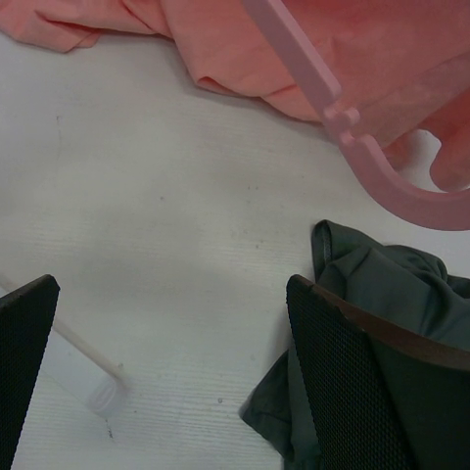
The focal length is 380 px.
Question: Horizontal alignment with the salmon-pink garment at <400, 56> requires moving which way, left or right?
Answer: Right.

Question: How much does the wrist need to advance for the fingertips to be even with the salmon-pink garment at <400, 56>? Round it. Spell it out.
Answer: Twenty-four centimetres.

